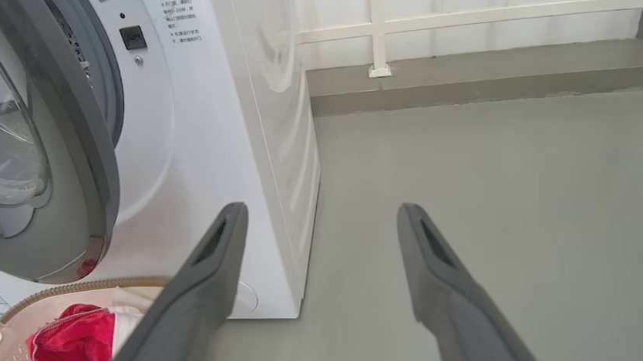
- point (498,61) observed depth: 51.5 in
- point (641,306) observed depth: 22.6 in
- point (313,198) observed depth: 33.1 in
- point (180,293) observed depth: 3.0 in
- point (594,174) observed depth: 33.9 in
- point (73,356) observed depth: 18.1 in
